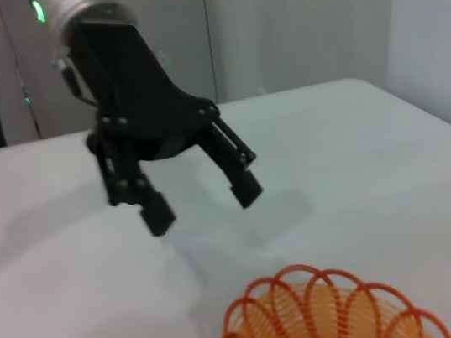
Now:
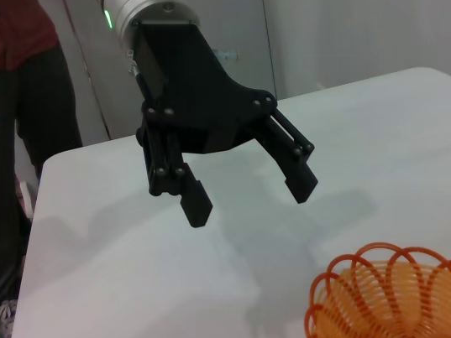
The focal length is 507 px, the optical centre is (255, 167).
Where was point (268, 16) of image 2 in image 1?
[209, 16]
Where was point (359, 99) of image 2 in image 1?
[293, 108]
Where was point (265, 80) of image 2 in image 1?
[206, 81]
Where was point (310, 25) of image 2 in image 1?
[250, 28]
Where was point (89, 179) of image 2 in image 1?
[1, 185]
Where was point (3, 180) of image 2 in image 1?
out of view
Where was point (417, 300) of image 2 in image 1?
[335, 324]
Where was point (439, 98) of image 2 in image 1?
[369, 110]
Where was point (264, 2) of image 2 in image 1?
[206, 2]
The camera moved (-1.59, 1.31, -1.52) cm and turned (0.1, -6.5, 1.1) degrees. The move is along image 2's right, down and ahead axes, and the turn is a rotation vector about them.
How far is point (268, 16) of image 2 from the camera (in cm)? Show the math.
In image 1: (209, 16)
Lens distortion: small
Without the rotation = (209, 16) rotated by (-0.1, 6.5, -1.1) degrees = (264, 18)
Disparity in x = 264 − 268 = -4 px, too small to triangulate
Depth by eye ≈ 224.0 cm
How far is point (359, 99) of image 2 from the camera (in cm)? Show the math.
In image 1: (293, 108)
Lens distortion: small
Without the rotation = (293, 108) rotated by (-0.1, 6.5, -1.1) degrees = (350, 107)
Disparity in x = 350 − 359 = -9 px, too small to triangulate
Depth by eye ≈ 76.5 cm
